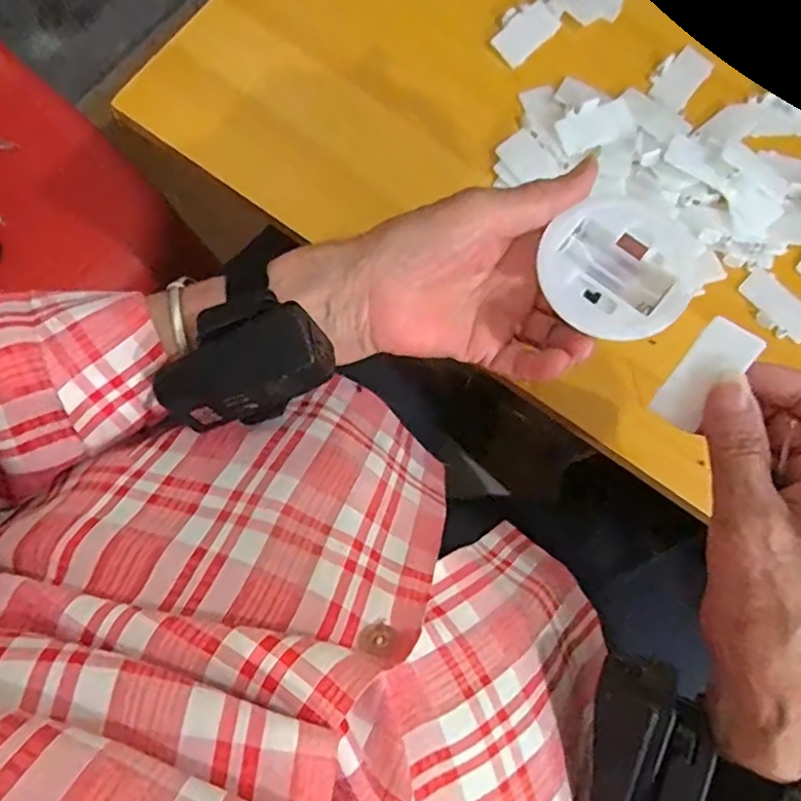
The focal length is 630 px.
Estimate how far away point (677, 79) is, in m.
0.401
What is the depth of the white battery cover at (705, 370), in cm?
26.0
